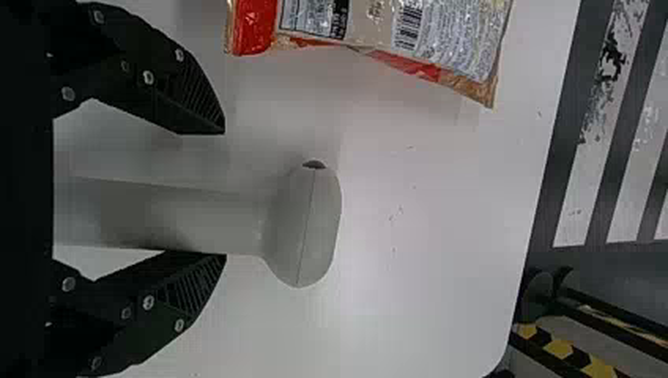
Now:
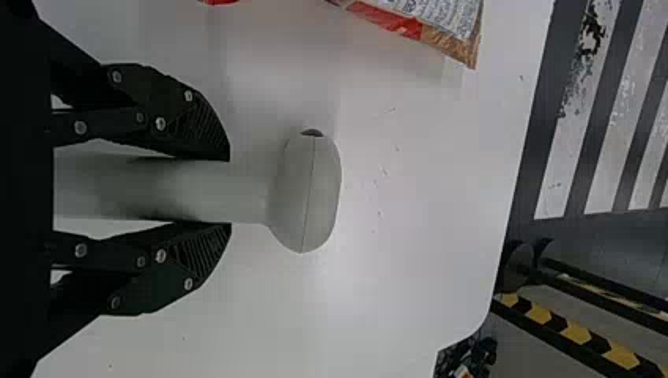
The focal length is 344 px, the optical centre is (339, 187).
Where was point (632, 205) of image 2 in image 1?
[658, 234]
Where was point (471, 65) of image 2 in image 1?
[489, 104]
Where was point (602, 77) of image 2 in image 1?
[623, 103]
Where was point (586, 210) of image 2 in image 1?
[609, 238]
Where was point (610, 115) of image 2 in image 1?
[633, 142]
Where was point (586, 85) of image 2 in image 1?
[607, 111]
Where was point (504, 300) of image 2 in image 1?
[522, 331]
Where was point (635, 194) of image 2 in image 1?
[662, 222]
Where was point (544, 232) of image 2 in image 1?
[564, 260]
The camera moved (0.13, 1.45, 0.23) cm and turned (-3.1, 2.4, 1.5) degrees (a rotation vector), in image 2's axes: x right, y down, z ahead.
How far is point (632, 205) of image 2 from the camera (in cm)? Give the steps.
Same point in image 1: (658, 234)
Lens distortion: small
Corrected for the turn = (658, 234) rotated by (3.1, -2.4, -1.5) degrees = (631, 206)
Shift in x = 631 - 632 = -1 px, too small to triangulate
Depth: about 308.8 cm
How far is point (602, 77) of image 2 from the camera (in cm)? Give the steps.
Same point in image 1: (623, 103)
Lens distortion: small
Corrected for the turn = (623, 103) rotated by (3.1, -2.4, -1.5) degrees = (601, 79)
Shift in y = 79 - 77 = 2 px, too small to triangulate
Depth: about 215.6 cm
